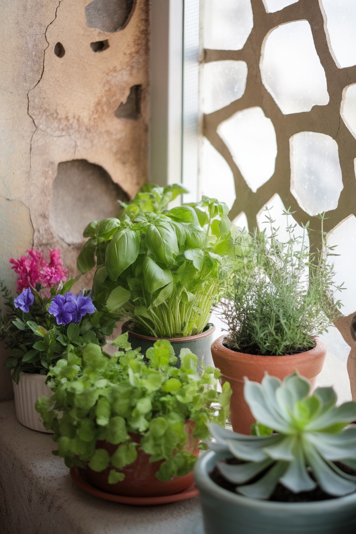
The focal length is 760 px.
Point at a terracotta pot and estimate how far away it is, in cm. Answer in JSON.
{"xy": [257, 372], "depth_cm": 97.5}
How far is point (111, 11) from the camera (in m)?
1.310
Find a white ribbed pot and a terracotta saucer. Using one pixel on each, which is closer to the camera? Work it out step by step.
White ribbed pot: pixel (30, 399), depth ≈ 112.2 cm
Terracotta saucer: pixel (130, 500), depth ≈ 90.6 cm
Comparison: 90.6 < 112.2
Closer to the camera: terracotta saucer
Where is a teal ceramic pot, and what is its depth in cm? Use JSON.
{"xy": [178, 343], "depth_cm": 110.8}
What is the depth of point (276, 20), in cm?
118.0
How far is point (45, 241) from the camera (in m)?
1.277
